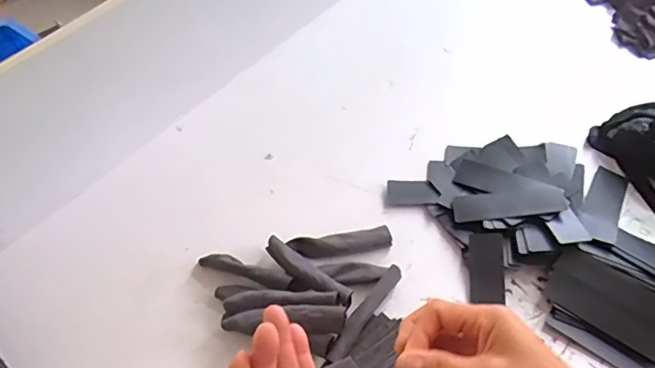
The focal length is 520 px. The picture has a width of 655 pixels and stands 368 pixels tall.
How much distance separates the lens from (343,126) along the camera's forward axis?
0.895 m

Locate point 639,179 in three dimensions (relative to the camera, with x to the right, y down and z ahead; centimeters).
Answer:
(47.3, -0.7, 79.0)

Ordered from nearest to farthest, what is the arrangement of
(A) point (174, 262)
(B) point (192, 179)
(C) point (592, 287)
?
(C) point (592, 287) → (A) point (174, 262) → (B) point (192, 179)

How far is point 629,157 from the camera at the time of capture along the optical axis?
0.797m

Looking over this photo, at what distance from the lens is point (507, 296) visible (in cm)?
69.7

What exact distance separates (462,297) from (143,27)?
705 millimetres

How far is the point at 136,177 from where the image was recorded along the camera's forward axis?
2.915 feet

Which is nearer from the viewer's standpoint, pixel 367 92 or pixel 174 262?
pixel 174 262

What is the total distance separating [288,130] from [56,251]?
415mm

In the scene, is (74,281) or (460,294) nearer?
(460,294)

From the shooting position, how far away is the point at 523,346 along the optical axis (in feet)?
1.096

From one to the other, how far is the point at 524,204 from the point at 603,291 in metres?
0.152

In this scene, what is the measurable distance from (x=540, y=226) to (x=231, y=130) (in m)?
0.530

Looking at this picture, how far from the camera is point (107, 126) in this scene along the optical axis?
2.989 ft

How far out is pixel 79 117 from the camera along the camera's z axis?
0.896 m

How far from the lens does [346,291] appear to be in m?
0.665

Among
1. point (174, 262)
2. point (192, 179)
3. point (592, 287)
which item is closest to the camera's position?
point (592, 287)

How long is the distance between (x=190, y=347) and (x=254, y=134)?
37.1 centimetres

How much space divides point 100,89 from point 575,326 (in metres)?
0.829

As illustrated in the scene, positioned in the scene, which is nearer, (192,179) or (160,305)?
(160,305)

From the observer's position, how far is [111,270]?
77.0 cm

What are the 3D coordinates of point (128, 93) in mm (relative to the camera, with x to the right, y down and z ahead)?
(-355, -162, 928)

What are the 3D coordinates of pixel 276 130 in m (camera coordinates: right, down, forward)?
(-0.087, -0.092, 0.891)
